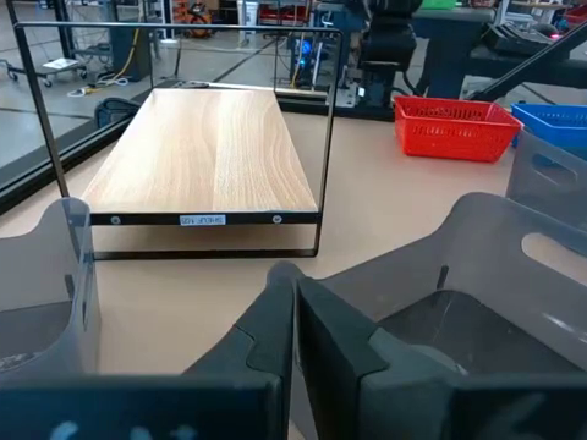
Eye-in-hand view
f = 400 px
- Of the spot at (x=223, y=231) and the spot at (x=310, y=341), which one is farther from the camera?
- the spot at (x=223, y=231)
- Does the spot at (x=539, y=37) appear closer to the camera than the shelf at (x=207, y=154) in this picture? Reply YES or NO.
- NO
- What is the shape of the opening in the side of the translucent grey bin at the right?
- An elongated, rounded slot.
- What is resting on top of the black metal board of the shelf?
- The board is wooden, and it appears empty.
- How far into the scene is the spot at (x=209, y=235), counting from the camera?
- 0.361 m
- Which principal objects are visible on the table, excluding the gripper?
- A shelf, translucent grey bins, and red and blue baskets.
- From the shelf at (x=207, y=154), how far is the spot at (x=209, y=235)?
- 0.093 m
